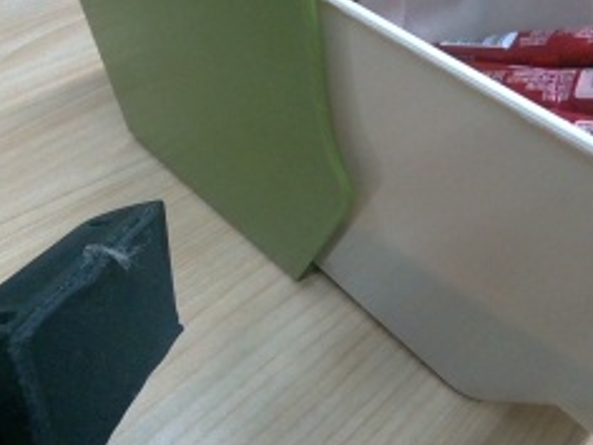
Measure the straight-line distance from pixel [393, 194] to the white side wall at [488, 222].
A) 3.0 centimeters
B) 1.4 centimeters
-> A) 3.0 centimeters
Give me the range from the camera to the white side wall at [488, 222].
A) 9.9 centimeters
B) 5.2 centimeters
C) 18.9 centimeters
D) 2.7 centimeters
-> A) 9.9 centimeters
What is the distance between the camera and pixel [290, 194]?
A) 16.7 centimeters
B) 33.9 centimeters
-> A) 16.7 centimeters
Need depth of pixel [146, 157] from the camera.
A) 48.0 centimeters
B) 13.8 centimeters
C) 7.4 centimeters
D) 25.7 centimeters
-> D) 25.7 centimeters
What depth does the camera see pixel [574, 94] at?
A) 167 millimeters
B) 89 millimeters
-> A) 167 millimeters
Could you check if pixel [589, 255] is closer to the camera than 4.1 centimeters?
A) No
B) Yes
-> A) No
